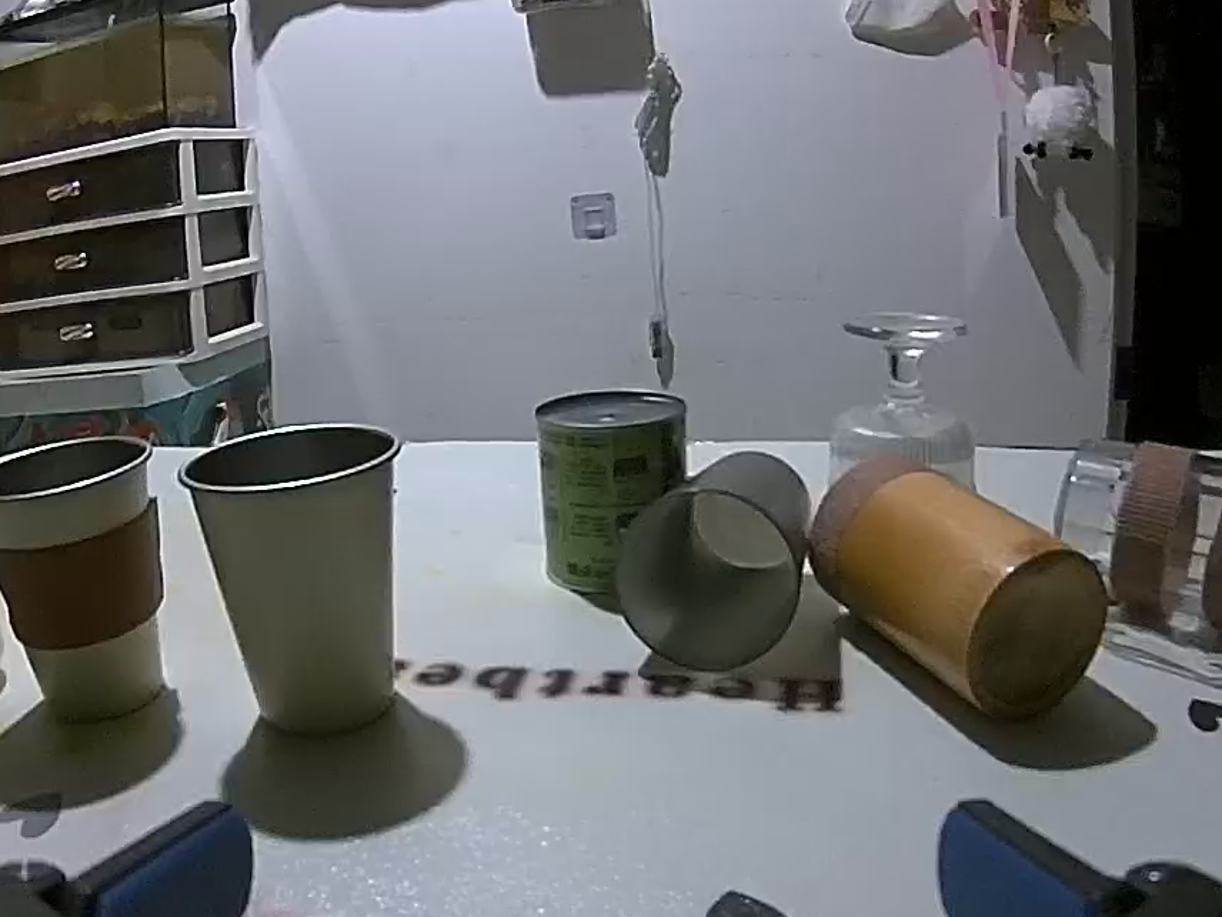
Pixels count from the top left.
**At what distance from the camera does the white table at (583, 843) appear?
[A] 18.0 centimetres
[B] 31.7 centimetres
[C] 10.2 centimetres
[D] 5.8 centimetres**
[B] 31.7 centimetres

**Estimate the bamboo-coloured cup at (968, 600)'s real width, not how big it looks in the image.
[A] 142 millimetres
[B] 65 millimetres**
[B] 65 millimetres

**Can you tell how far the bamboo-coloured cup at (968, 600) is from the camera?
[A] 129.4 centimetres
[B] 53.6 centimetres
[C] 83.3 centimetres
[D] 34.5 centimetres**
[D] 34.5 centimetres

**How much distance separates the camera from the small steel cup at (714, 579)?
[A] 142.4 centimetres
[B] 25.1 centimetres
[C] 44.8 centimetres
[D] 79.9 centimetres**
[C] 44.8 centimetres

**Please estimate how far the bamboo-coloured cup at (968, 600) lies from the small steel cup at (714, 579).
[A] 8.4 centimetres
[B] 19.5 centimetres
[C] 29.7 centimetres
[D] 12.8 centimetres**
[D] 12.8 centimetres

